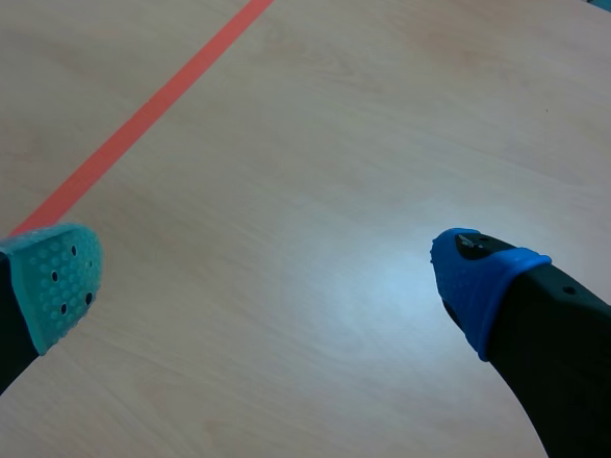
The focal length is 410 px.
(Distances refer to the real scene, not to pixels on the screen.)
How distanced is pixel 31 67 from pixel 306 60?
0.256 meters

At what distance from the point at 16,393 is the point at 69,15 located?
0.353 meters

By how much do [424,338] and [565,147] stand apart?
257 mm

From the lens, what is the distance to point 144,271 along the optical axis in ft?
0.993

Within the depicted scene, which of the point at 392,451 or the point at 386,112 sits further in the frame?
the point at 386,112

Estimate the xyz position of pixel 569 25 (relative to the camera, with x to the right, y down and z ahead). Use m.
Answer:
(0.318, -0.245, 0.486)

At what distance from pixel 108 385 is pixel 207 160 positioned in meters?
0.188

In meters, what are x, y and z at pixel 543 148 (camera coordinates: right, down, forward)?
(0.237, -0.080, 0.401)

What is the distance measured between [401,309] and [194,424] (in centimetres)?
16.9

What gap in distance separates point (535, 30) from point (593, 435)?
53.7cm

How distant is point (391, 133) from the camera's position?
0.386 m

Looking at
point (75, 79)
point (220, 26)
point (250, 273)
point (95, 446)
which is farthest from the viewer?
point (220, 26)

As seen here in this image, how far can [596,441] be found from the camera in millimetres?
67

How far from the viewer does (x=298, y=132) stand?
0.373m

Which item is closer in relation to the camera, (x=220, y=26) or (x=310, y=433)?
(x=310, y=433)

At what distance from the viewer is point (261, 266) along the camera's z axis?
1.036 feet

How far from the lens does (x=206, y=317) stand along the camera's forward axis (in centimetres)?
29.4

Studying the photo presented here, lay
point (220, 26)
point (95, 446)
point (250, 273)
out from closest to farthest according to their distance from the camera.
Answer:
point (95, 446), point (250, 273), point (220, 26)

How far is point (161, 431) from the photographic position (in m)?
0.261

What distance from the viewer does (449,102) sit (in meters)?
0.411

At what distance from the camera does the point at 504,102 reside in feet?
1.382

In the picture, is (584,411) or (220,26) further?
(220,26)

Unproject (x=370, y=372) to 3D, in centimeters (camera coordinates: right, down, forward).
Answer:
(4.7, 10.4, 29.3)
